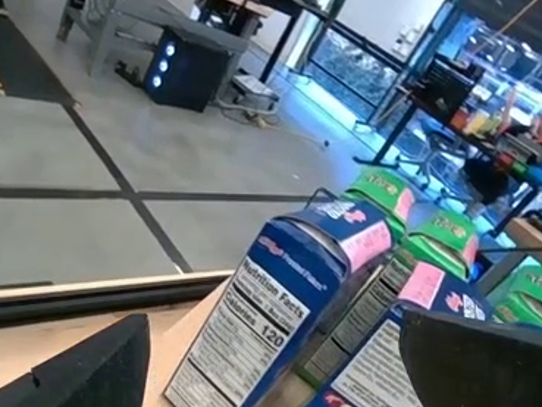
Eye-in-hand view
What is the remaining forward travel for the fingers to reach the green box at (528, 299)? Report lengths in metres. 0.132 m
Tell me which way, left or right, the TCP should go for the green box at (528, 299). right
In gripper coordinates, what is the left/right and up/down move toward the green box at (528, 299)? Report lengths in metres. right by 0.148 m; down by 0.055 m
